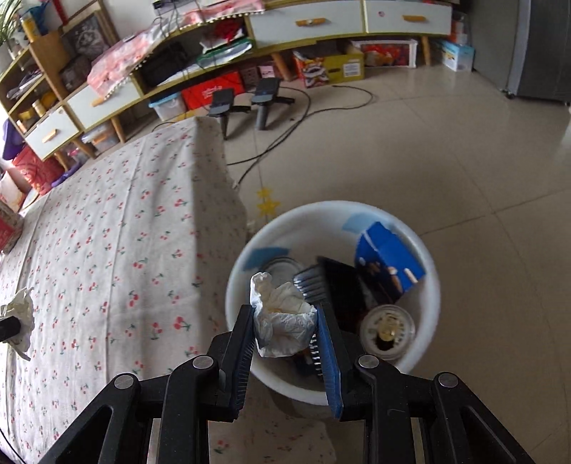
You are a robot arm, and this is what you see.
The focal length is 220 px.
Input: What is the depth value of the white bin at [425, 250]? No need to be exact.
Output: 8 inches
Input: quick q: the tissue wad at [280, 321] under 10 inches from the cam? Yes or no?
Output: yes
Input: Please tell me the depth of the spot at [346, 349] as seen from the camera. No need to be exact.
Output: 3 inches
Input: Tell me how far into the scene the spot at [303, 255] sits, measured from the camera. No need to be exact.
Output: 11 inches
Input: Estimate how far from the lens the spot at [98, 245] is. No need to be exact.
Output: 11 inches
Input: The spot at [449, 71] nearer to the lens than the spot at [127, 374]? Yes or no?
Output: no
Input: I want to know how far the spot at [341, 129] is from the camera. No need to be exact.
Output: 29 inches
